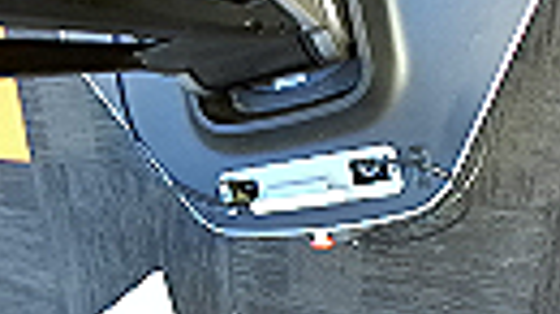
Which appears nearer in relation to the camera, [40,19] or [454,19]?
[40,19]

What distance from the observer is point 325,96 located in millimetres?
449

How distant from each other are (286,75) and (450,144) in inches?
7.44

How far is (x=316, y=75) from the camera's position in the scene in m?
0.46

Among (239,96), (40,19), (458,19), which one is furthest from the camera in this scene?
(239,96)

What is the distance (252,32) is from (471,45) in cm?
22.3

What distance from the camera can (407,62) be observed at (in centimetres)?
38.5

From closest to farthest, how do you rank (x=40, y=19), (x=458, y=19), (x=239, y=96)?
(x=40, y=19), (x=458, y=19), (x=239, y=96)

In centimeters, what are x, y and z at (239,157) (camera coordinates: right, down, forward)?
(-5.1, 0.0, 47.6)

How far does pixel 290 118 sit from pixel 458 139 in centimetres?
17.9

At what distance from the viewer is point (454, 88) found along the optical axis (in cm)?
37.0

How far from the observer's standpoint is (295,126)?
1.436 ft

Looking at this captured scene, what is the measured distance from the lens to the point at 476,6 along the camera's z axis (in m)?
0.35

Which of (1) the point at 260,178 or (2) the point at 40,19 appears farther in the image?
(1) the point at 260,178

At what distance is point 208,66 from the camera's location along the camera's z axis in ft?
1.25

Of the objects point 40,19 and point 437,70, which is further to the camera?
point 437,70

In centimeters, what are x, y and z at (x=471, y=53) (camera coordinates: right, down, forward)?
(18.9, -10.2, 36.0)

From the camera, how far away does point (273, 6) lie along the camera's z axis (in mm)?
298

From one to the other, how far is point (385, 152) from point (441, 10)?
15.3 cm

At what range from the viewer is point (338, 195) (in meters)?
0.41

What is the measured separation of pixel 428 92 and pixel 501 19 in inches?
3.66

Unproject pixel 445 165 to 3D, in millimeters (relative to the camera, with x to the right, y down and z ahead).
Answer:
(173, 9, 383)

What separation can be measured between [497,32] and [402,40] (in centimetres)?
8.8
